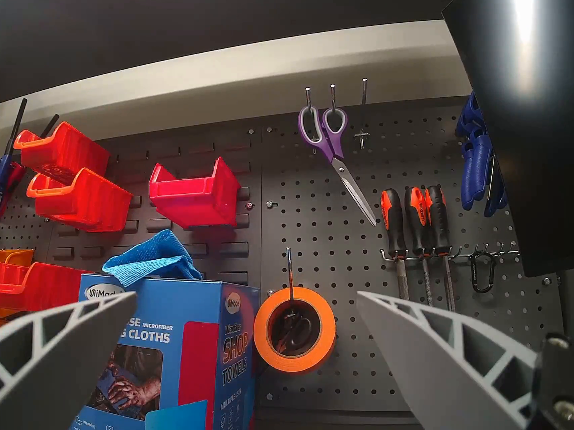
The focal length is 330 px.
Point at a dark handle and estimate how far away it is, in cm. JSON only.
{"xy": [391, 206], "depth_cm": 47.8}
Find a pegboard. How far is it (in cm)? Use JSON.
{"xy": [412, 146], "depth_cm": 53.6}
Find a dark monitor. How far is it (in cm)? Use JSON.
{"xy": [536, 42], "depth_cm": 26.8}
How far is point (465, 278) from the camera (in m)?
0.45
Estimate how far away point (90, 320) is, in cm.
8.1
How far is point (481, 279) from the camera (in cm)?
43.8
